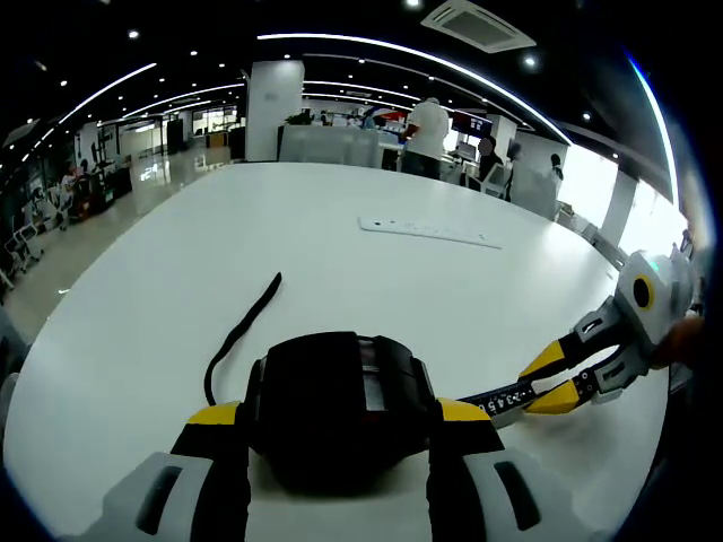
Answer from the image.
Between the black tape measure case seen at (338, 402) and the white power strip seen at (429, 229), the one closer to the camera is the black tape measure case.
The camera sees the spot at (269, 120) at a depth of 411 cm.
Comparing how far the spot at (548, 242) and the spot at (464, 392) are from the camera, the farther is the spot at (548, 242).
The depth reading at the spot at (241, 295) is 22 cm.
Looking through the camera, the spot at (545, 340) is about 22 cm away.
